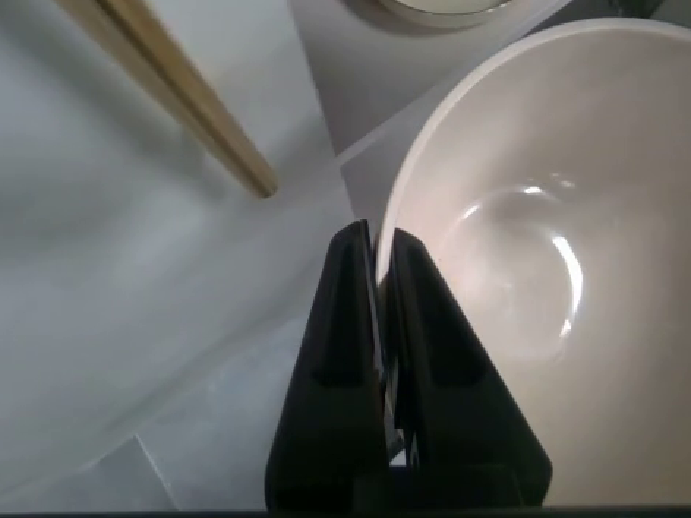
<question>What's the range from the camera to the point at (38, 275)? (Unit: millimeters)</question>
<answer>~193 millimeters</answer>
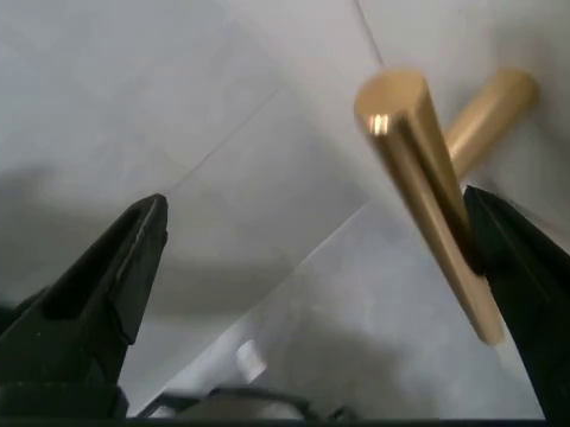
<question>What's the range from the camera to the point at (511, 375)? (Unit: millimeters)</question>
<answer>~617 millimeters</answer>
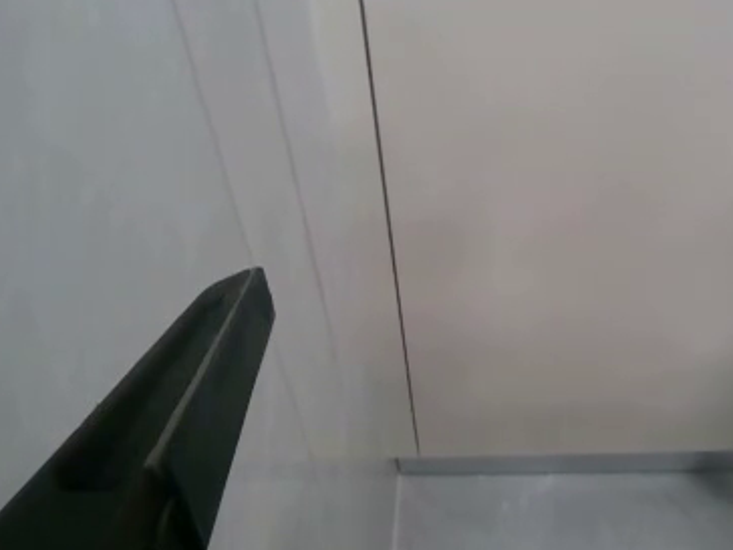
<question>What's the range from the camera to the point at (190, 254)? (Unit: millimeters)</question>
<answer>~259 millimeters</answer>
